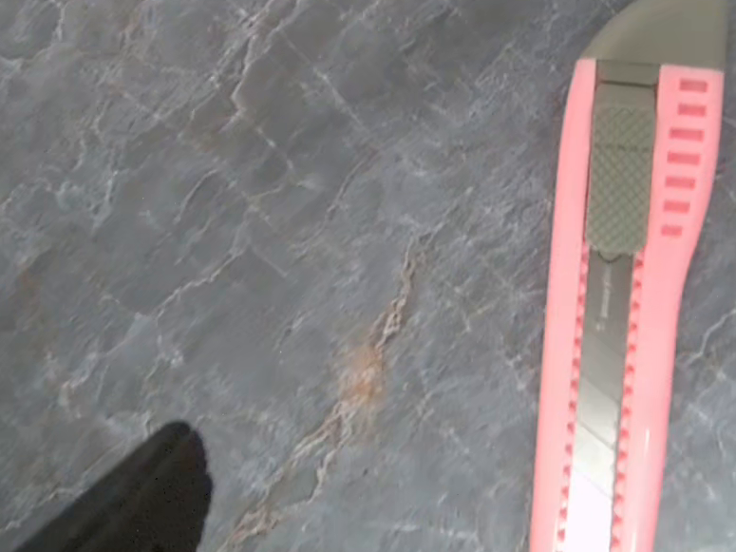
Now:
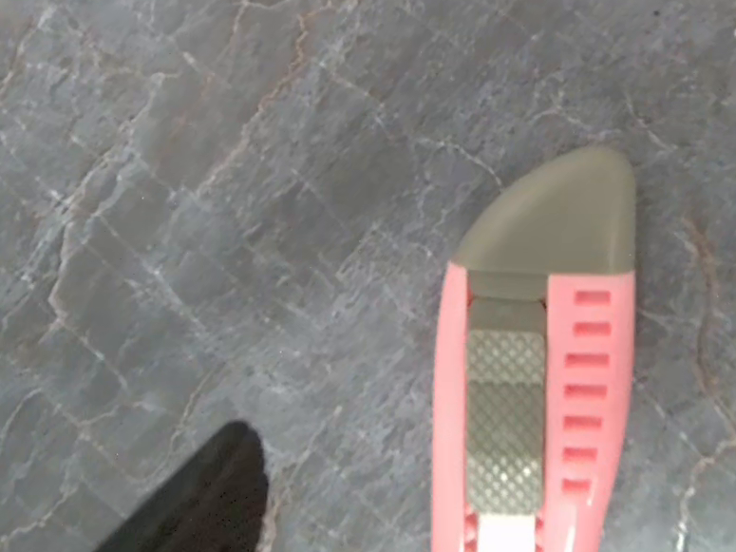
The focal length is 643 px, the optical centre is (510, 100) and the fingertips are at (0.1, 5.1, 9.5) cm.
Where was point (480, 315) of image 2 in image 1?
[604, 94]
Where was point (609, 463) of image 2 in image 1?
[698, 216]
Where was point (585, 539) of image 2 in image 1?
[676, 274]
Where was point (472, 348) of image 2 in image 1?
[597, 118]
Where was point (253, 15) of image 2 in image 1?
out of view
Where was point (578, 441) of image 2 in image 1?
[676, 196]
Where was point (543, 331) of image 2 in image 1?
[654, 108]
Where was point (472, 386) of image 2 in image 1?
[595, 148]
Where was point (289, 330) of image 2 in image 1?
[432, 125]
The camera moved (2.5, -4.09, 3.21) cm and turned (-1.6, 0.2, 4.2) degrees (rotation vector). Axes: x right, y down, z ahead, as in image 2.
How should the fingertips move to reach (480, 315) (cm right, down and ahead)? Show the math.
Match in image 1: (604, 94)
Lens distortion: small
Without the rotation = (604, 94) rotated by (1.6, -0.2, -4.2) degrees = (600, 69)
Parallax in y = 69 − 315 = -246 px
Pixels from centre = 69 − 100 = -31 px
Depth = (focal length × move down − pixels from centre × move ahead) / parallax = (643 × (-4.09) − (-31) × 3.21) / (-246) = (-2629.87 − (-99.51)) / (-246) = -2530.36 / (-246) = 10.3 cm
Right of the camera ≈ -0.5 cm
Down from the camera ≈ 3.2 cm
Offset = (right, down, depth) − fingertips = (-0.5, 3.2, 10.3) − (0.1, 5.1, 9.5) = (-0.6, -1.9, 0.8) cm
Between the fingers? no
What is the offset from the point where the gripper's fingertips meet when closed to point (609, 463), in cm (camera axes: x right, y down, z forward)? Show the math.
Match in image 1: (698, 216)
Lens distortion: small
Without the rotation = (698, 216) rotated by (1.6, -0.2, -4.2) degrees = (702, 184)
Parallax in y = 184 − 463 = -279 px
Pixels from centre = 184 − 100 = 84 px
Depth = (focal length × move down − pixels from centre × move ahead) / parallax = (643 × (-4.09) − 84 × 3.21) / (-279) = (-2629.87 − 269.64) / (-279) = -2899.51 / (-279) = 10.4 cm
Right of the camera ≈ 1.6 cm
Down from the camera ≈ 5.5 cm
Offset = (right, down, depth) − fingertips = (1.6, 5.5, 10.4) − (0.1, 5.1, 9.5) = (1.5, 0.4, 0.9) cm
Between the fingers? maybe
